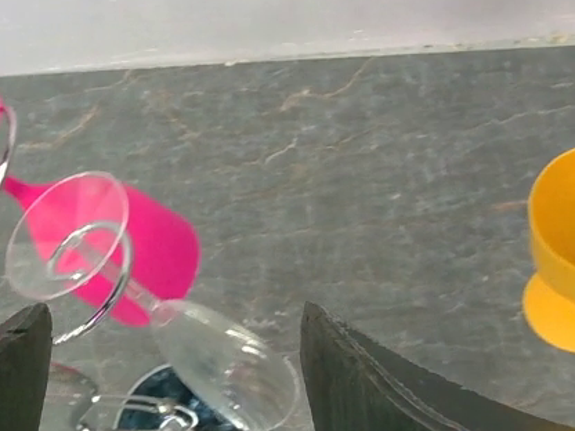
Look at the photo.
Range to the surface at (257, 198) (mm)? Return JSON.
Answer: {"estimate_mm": 615}
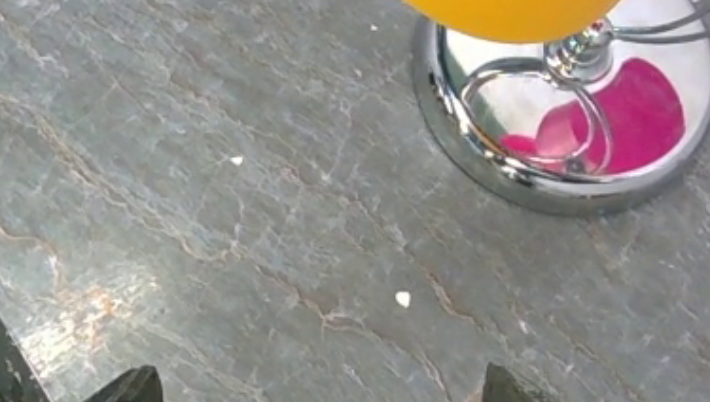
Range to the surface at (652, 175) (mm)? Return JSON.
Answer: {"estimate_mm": 380}
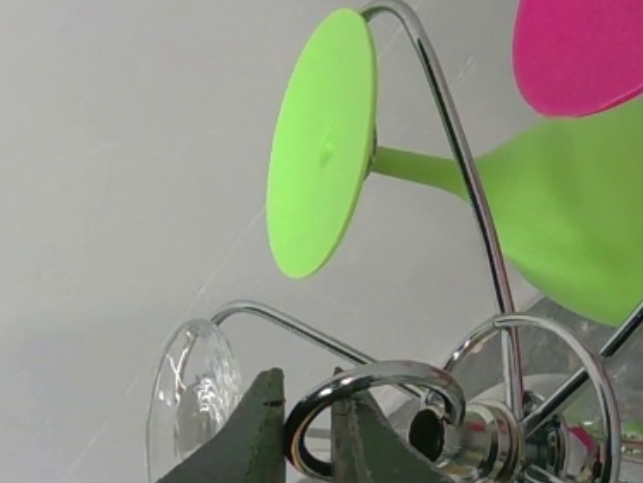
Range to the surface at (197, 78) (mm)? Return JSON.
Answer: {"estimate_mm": 421}
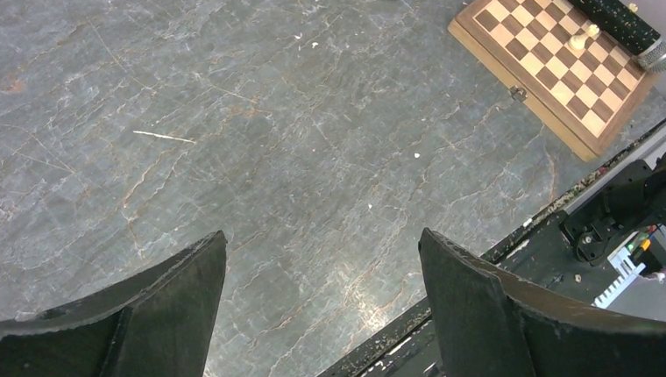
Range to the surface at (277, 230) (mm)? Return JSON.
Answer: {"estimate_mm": 429}
